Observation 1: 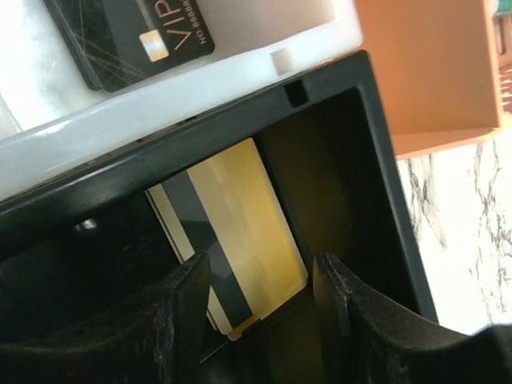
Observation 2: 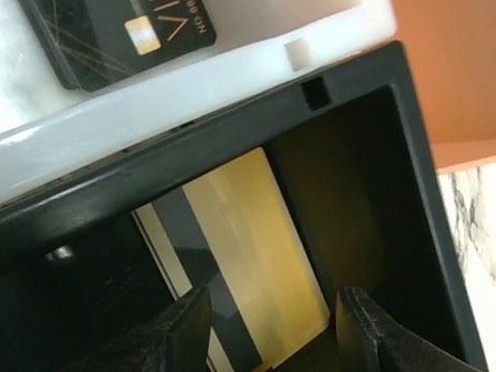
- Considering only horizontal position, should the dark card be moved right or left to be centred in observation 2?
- Right.
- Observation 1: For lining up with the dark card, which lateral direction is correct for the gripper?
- Left.
